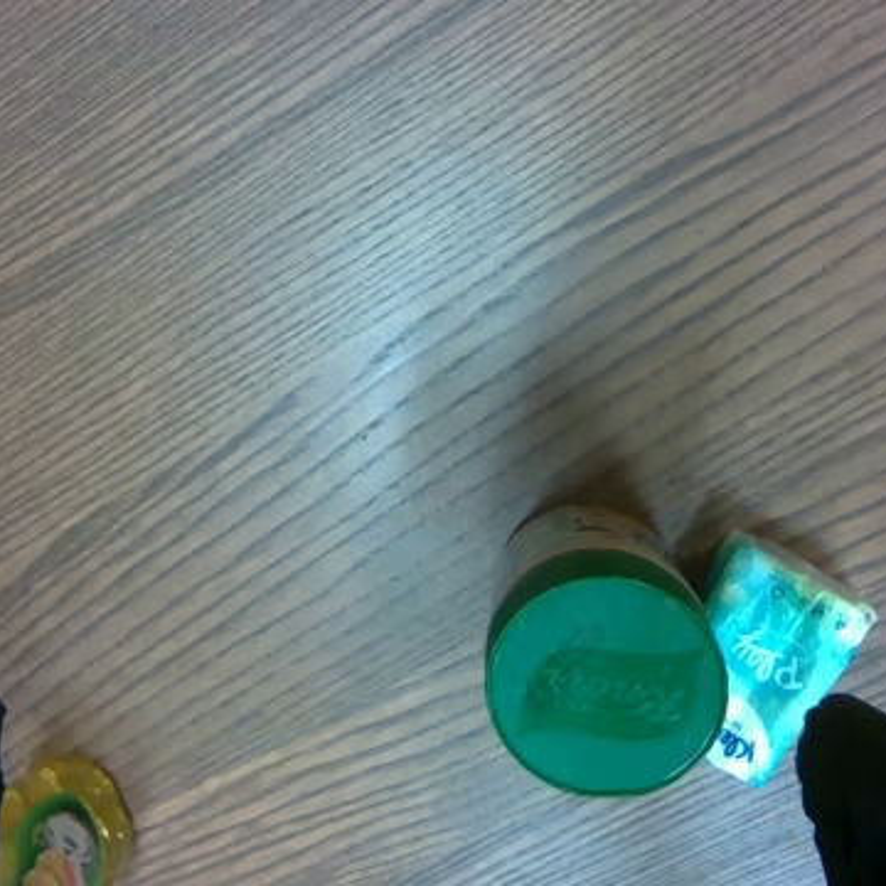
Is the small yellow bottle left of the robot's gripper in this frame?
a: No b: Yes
b: Yes
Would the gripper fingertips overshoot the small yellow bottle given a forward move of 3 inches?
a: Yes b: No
b: No
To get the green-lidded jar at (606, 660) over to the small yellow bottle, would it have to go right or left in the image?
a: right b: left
b: left
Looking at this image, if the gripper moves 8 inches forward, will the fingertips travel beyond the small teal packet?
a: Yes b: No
a: Yes
